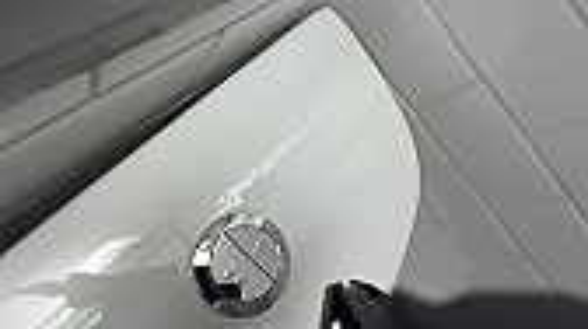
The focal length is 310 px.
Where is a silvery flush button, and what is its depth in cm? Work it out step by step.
Pixel: (243, 257)
Edge pixels: (194, 266), (288, 266)
Span in pixels = 288 - 194 = 94 px
Real span ≈ 5.5 cm
Distance from the camera = focal length × real span / span in pixels = 310 × 5.5 / 94 = 18.1 cm
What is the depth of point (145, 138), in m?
0.214
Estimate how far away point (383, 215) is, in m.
0.240
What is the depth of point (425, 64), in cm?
30.7
